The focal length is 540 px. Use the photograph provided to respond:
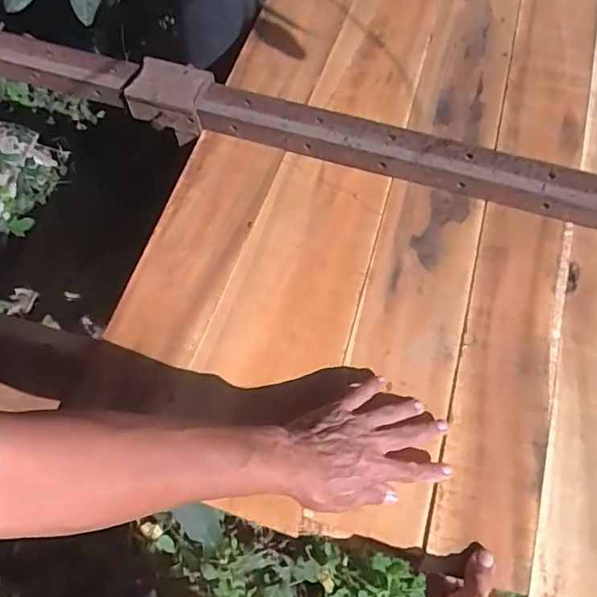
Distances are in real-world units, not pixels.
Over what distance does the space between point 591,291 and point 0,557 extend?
4.278 feet

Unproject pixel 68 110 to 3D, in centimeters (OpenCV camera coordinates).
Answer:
(-73.1, -59.9, 171.7)

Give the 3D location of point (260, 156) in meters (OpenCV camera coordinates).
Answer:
(-0.051, -0.192, 0.731)

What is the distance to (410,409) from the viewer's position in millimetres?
555

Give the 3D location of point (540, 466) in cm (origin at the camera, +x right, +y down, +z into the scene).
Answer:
(24.3, 16.9, 54.8)

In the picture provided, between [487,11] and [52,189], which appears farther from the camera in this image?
[52,189]

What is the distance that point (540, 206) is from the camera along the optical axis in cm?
66.1

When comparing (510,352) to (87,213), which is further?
(87,213)

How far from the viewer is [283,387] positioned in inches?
23.43

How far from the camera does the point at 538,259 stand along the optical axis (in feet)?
2.131

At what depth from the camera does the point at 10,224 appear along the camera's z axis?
1523 mm

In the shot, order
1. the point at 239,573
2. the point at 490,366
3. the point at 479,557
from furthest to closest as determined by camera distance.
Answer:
1. the point at 239,573
2. the point at 490,366
3. the point at 479,557

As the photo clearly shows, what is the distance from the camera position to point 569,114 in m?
0.754

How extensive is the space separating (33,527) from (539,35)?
2.980ft

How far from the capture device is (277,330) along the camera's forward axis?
623 mm

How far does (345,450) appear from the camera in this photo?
48.7cm

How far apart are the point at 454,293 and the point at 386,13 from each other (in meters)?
0.499

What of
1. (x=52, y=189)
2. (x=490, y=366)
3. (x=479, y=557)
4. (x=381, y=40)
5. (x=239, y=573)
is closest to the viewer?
(x=479, y=557)

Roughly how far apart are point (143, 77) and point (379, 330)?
469 millimetres

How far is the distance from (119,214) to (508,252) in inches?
52.44

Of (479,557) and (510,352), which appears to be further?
(510,352)

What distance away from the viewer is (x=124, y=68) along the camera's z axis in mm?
762

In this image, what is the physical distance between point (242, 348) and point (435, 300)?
0.746 ft
